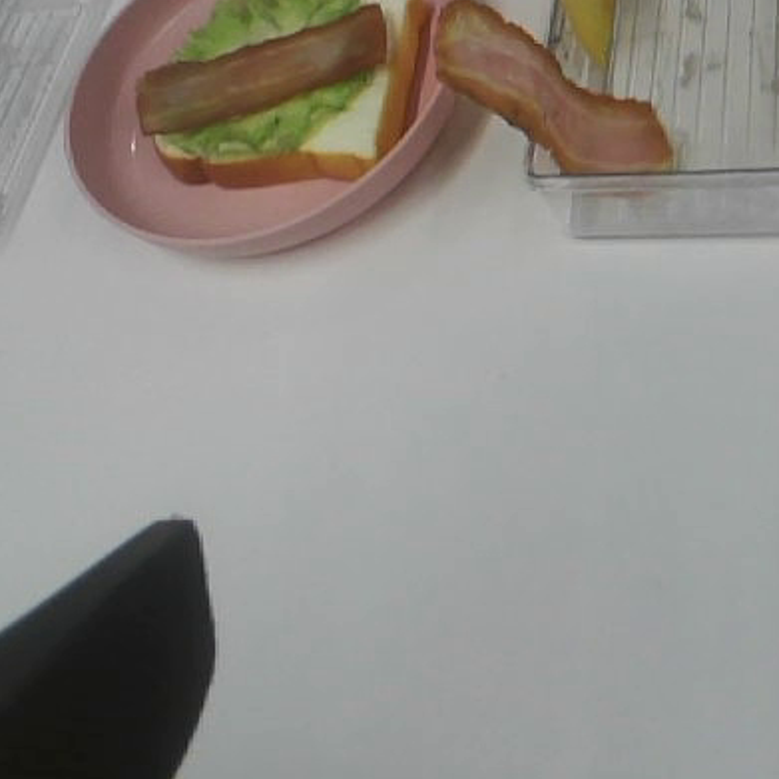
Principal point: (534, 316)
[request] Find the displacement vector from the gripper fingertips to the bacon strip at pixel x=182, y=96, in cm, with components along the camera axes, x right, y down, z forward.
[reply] (-16.4, -13.3, 34.8)
